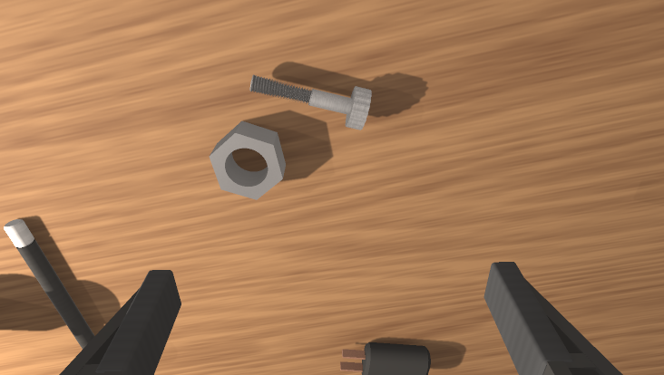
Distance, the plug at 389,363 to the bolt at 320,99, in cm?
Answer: roughly 18.0 centimeters
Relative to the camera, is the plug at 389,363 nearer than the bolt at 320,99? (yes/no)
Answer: no
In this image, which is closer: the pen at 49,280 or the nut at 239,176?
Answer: the nut
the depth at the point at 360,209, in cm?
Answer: roughly 23.8 centimeters
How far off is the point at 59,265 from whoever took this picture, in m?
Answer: roughly 0.257 meters
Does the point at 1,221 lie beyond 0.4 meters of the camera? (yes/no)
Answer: no
